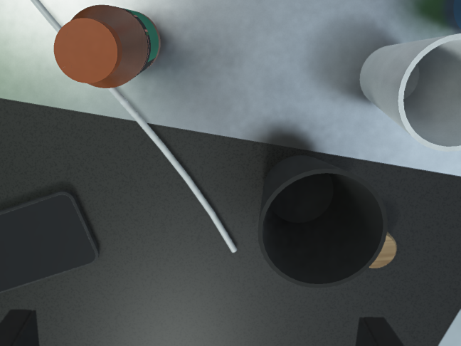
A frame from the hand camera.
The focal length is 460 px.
Which side would I find the bottle at x=106, y=45 on relative to my fingers, left or right? left
find the forward offset of the cup at x=422, y=88 from the fingertips along the gripper's axis
Measure in cm. about 24.2 centimeters
From the fingertips, how far forward (along the gripper axis) is the point at x=284, y=239? Measure in cm. about 21.8 centimeters
Lateral offset direction of the point at x=284, y=239 relative to the TCP: left or right? right
From the wrist camera, does the cup at x=422, y=88 show up left or right of the gripper? right
